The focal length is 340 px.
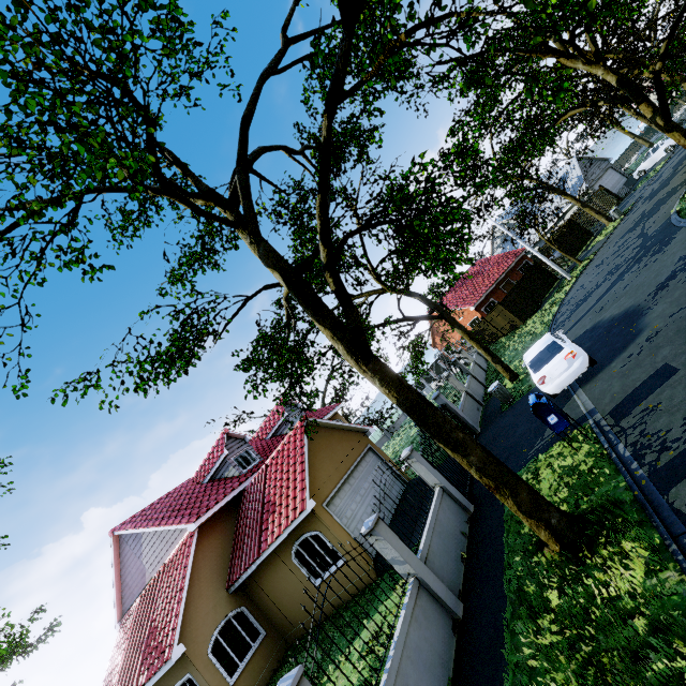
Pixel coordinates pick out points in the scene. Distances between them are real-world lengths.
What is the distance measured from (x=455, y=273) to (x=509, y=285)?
29748mm

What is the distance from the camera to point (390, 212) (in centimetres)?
796

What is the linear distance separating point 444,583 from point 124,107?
35.8 ft

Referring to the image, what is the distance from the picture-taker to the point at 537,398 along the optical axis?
868cm

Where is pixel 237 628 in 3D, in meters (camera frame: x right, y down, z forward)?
(-4.15, 11.22, 13.47)

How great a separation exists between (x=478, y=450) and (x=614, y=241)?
79.8 feet

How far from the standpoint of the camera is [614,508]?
589 centimetres

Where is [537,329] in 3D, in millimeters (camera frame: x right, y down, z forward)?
(12274, -845, 21641)

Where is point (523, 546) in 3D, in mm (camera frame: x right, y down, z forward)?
(3542, 3983, 6727)

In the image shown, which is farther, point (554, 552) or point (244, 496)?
point (244, 496)

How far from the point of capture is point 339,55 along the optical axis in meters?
4.81

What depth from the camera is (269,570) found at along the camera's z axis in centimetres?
1373

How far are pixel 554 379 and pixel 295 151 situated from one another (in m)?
11.8

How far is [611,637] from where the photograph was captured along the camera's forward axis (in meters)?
4.21

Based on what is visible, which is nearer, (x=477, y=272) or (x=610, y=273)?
(x=610, y=273)

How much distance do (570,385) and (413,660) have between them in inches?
367

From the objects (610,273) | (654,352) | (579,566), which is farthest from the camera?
(610,273)

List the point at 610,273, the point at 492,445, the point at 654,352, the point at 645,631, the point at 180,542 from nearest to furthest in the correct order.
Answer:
the point at 645,631, the point at 654,352, the point at 492,445, the point at 180,542, the point at 610,273

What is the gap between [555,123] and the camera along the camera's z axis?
1606 cm

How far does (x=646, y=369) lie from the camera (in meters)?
8.29

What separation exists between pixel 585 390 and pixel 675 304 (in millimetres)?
3247

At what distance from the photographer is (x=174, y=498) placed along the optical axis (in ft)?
61.9

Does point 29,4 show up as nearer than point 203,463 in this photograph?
Yes
